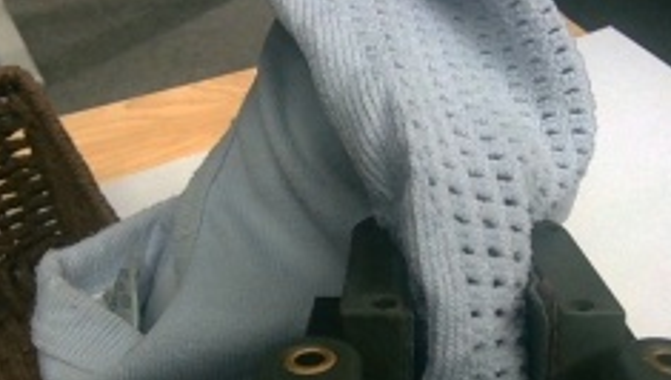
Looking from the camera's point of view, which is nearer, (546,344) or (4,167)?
(546,344)

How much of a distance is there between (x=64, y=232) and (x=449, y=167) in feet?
0.978

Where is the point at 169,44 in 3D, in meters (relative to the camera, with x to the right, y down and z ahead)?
(-0.402, -0.355, 1.616)

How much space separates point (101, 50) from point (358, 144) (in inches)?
63.06

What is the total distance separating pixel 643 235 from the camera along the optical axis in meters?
0.434

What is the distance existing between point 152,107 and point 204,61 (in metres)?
1.125

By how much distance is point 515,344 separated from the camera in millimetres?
83

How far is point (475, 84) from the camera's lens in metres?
0.102

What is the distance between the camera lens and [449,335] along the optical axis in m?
0.082

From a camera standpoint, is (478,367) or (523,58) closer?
(478,367)

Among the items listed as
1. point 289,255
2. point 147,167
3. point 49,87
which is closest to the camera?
point 289,255

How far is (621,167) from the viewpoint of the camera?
0.487 m

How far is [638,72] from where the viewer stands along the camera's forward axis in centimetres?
59.4

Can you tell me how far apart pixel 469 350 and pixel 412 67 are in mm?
45

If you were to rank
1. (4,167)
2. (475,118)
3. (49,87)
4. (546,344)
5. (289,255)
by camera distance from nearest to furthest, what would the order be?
(546,344) → (475,118) → (289,255) → (4,167) → (49,87)

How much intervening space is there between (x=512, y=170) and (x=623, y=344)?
0.031 metres

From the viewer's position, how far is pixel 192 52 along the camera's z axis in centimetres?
160.2

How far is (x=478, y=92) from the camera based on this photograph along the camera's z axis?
3.96 inches

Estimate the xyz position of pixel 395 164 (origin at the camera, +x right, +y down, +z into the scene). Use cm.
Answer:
(0.9, -0.4, 9.3)

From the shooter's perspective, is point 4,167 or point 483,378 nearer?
point 483,378

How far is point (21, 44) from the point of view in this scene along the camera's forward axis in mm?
1490

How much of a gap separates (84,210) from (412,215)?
8.49 inches

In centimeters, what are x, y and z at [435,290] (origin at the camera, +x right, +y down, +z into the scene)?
(1.4, 1.4, 8.4)
